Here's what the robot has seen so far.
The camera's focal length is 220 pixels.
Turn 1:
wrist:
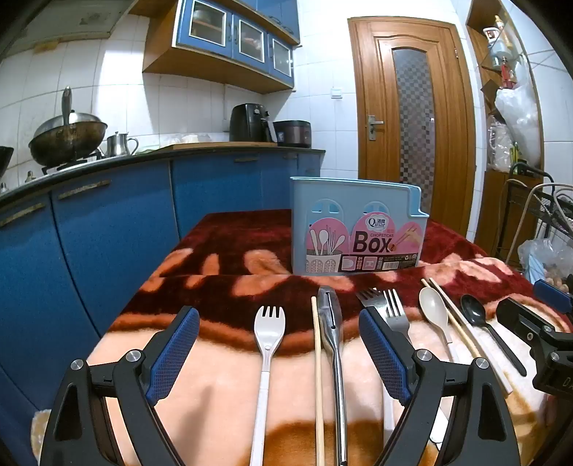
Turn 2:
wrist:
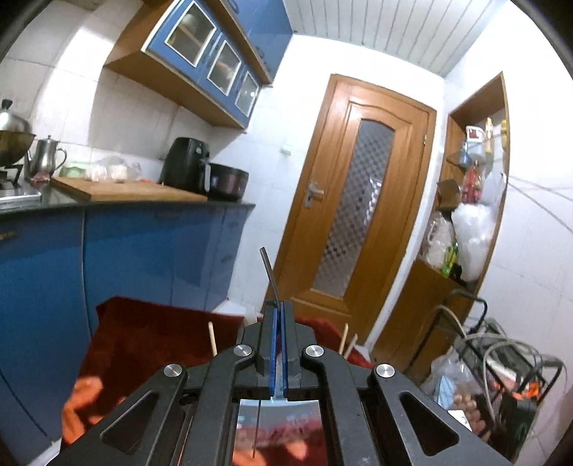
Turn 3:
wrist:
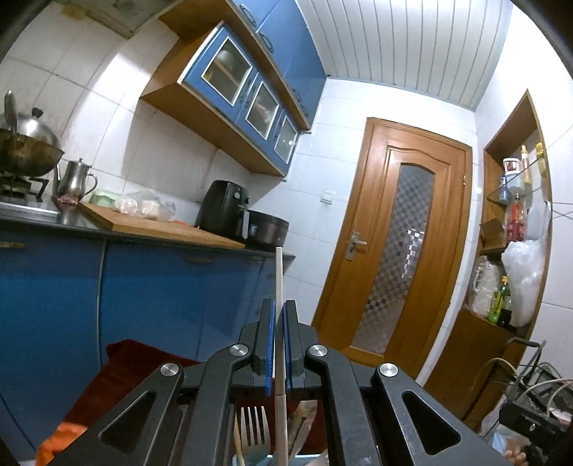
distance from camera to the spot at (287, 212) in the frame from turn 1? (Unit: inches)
21.8
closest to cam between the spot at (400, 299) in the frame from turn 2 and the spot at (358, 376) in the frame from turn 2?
spot at (358, 376) in the frame from turn 2
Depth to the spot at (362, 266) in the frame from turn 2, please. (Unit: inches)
59.2
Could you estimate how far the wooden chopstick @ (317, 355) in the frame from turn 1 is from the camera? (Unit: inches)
5.8
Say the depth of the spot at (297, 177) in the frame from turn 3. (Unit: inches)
63.7
